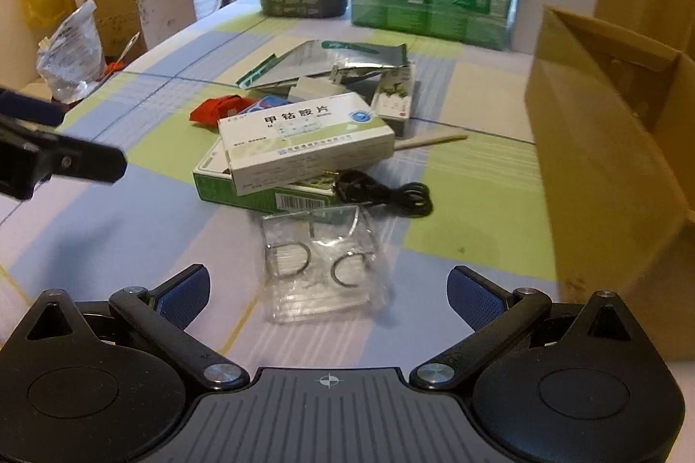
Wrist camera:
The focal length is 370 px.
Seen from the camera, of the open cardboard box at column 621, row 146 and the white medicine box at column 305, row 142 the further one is the white medicine box.
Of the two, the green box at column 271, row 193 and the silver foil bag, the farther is the silver foil bag.
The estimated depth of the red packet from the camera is 0.362 meters.
